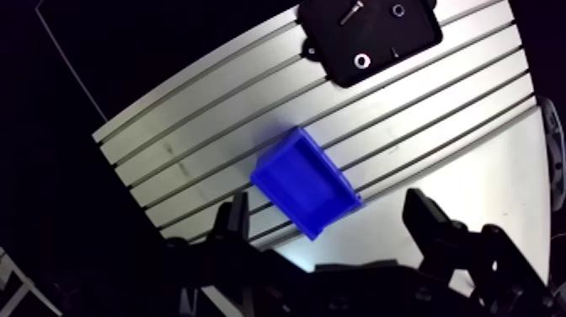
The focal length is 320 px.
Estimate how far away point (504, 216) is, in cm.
55.7
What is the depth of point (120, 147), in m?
0.544
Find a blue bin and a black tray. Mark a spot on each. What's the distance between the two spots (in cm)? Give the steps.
Blue bin: at (305, 193), depth ~ 56.1 cm
Black tray: at (403, 40), depth ~ 45.9 cm
Offset in the image plane ~ 29.1 cm
Depth offset = 56.1 - 45.9 = 10.2 cm
Straight-line distance = sqrt(offset in the image plane**2 + depth offset**2) = sqrt(29.1**2 + 10.2**2) = 30.8 cm
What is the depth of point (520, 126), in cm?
48.9
